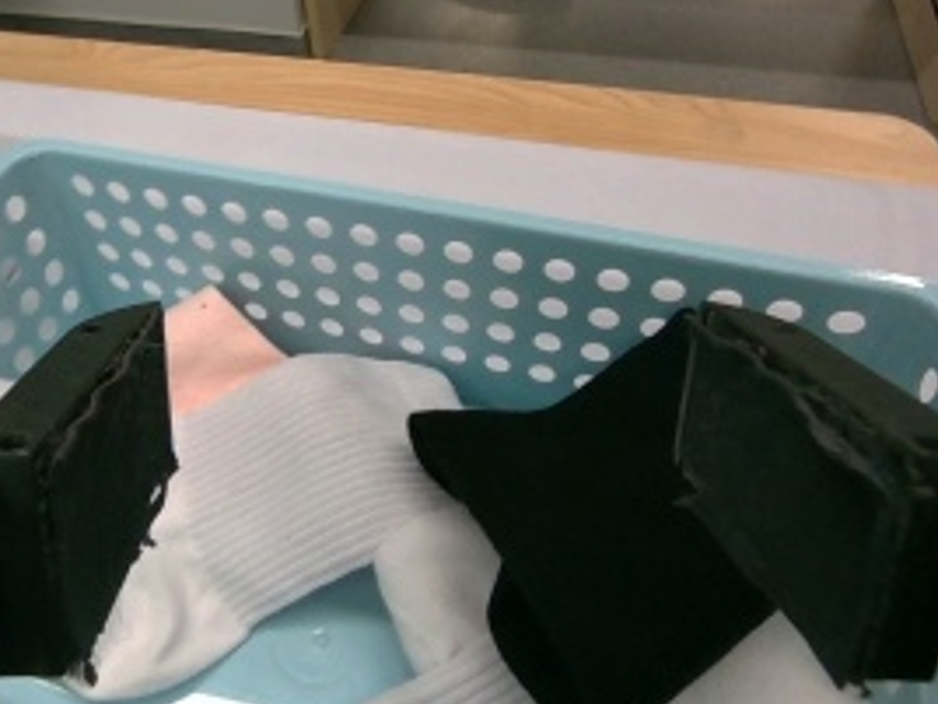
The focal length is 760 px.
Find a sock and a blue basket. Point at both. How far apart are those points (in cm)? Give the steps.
Sock: pixel (302, 485), depth ~ 22.1 cm
Blue basket: pixel (502, 295), depth ~ 23.3 cm
Gap in the image plane ~ 8.2 cm
Depth gap = 23.3 - 22.1 = 1.2 cm
Total distance = sqrt(gap in the image plane**2 + depth gap**2) = sqrt(8.2**2 + 1.2**2) = 8.3 cm
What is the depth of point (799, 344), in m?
0.09
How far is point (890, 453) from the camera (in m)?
0.07
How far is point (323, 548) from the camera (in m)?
0.21
